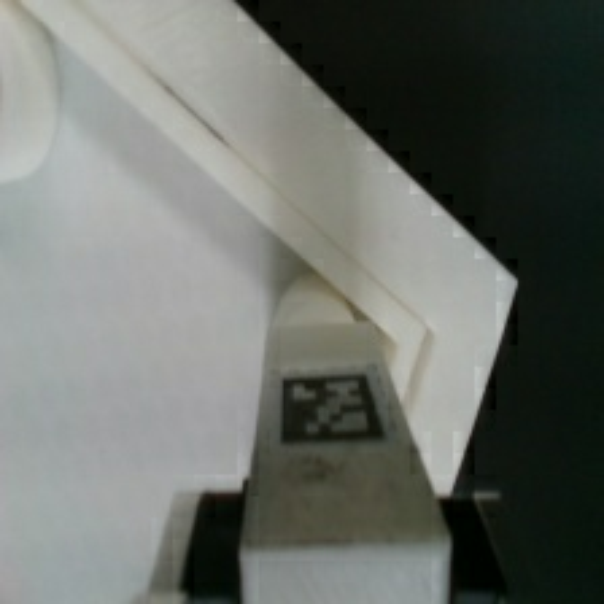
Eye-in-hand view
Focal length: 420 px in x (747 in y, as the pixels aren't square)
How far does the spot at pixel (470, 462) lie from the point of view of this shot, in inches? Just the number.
6.8
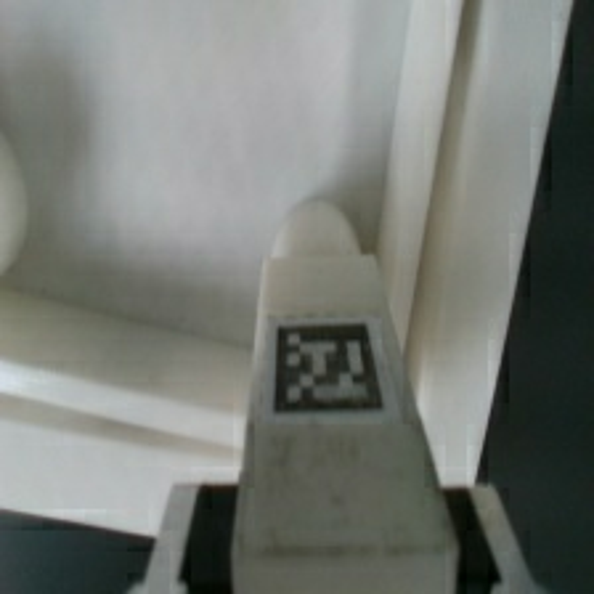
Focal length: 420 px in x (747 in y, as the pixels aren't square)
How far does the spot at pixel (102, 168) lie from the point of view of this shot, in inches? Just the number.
5.3
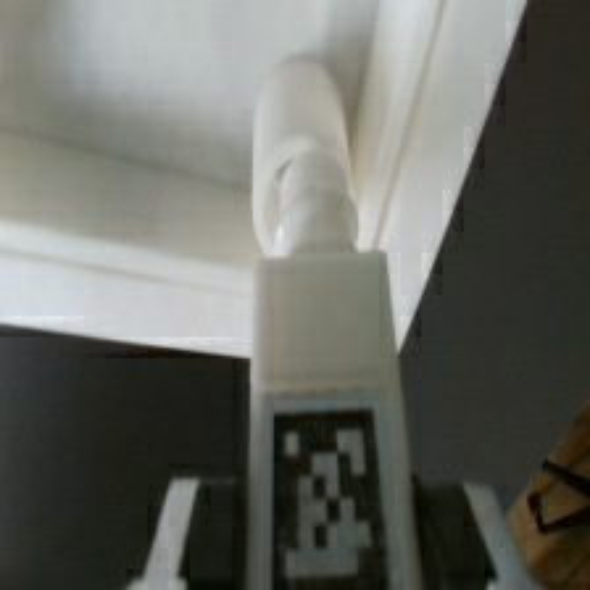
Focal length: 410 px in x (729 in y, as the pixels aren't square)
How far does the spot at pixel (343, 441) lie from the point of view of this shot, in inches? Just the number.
2.9
